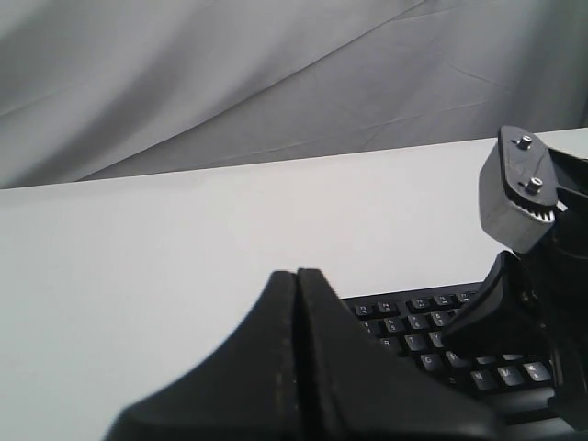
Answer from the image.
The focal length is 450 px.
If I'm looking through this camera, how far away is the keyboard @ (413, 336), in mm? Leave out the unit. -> 334
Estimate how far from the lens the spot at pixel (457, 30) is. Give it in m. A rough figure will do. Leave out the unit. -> 0.99
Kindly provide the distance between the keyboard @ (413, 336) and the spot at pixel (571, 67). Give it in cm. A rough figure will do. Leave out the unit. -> 97
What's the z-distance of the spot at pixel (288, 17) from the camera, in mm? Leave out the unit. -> 909
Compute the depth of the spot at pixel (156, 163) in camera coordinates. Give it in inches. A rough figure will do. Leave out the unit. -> 40
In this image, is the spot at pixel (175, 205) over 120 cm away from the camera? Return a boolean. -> False
